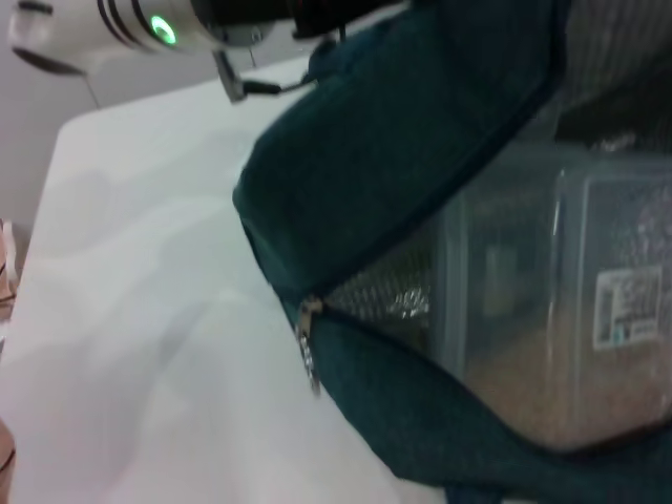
### How far off is the spot at (330, 416) from whoever took this picture?
A. 0.494m
B. 0.347m
B. 0.347m

### 0.3m: is the spot at (179, 242) farther than that from the camera?
A. No
B. Yes
B. Yes

### Say the depth of the spot at (160, 438).
A. 0.621m
B. 0.352m
C. 1.097m
B. 0.352m

